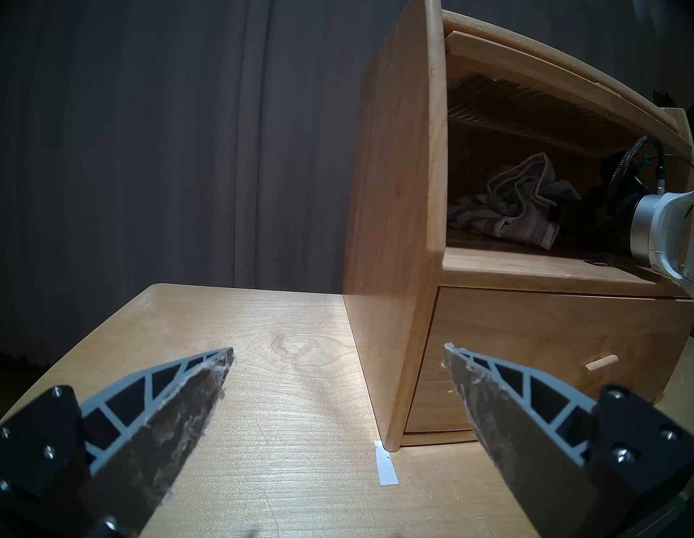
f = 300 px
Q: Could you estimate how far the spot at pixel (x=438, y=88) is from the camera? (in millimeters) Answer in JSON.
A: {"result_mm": 193}
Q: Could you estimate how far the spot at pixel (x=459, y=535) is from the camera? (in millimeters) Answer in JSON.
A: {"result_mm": 174}
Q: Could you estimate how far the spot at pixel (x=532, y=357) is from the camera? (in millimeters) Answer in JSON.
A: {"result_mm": 230}
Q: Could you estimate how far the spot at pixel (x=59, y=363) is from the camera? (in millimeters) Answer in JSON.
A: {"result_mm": 275}
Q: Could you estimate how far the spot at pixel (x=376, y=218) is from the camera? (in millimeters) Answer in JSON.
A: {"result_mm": 330}
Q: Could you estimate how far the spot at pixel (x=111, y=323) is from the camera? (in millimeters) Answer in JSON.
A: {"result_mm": 370}
